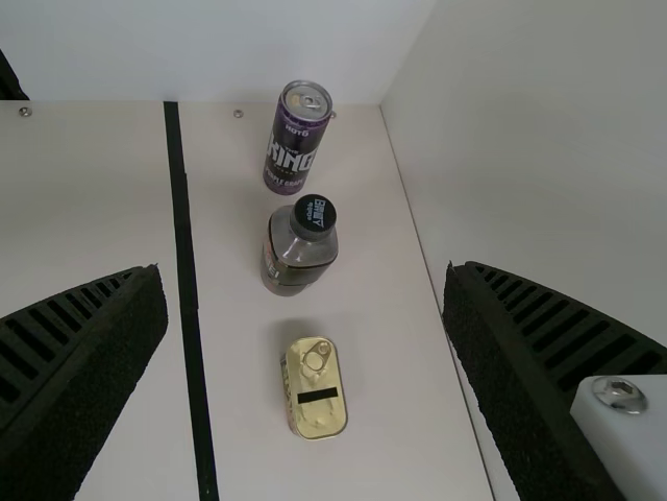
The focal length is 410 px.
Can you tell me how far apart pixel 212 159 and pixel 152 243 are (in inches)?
5.44

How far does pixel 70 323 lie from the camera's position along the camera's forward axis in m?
0.087

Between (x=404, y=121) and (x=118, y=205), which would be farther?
(x=404, y=121)

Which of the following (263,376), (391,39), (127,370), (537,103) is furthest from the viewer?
(391,39)

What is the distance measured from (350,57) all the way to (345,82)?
45 millimetres

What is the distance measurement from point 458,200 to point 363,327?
193 mm

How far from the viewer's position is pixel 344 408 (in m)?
0.420

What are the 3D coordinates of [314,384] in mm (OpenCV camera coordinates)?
(-21, 139, 422)

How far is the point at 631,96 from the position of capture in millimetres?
300

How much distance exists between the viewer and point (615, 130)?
1.027ft

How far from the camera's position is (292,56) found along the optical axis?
0.532 metres

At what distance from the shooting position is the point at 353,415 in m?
0.465

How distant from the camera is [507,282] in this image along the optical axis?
9.8 centimetres

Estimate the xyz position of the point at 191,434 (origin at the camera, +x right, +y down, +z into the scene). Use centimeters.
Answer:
(-14.6, 18.8, 41.4)

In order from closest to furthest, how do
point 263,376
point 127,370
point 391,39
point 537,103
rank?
point 127,370 → point 537,103 → point 263,376 → point 391,39

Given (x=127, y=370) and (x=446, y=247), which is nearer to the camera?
(x=127, y=370)

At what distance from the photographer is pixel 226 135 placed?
55.8 centimetres

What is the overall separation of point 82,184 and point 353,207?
337 mm

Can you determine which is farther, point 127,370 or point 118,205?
point 118,205

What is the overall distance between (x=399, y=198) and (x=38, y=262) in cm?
45.3

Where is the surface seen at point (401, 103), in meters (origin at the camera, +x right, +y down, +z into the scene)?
(0.098, -0.212, 0.593)

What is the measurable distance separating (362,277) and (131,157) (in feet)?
1.076

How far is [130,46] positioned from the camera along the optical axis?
0.466 meters
